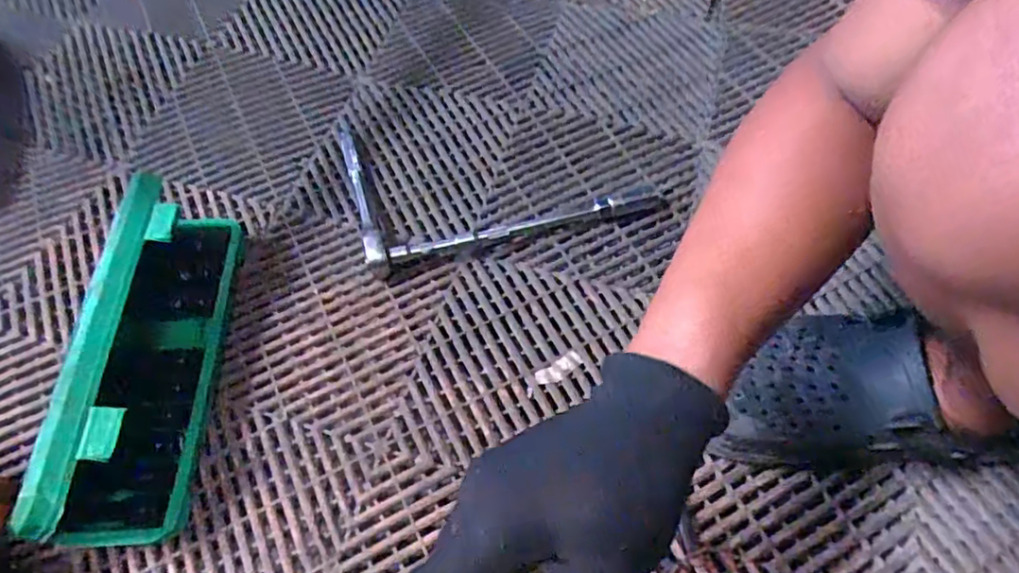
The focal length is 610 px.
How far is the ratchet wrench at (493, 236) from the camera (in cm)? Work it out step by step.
Edges: (337, 135), (664, 203)
True size parallel to the image plane ≈ 34.0 cm
Size in the image = √((664 − 337)² + (203 − 135)²) = 334 px
Distance = focal length × true size / size in the image = 610 × 34.0 / 334 = 62.1 cm
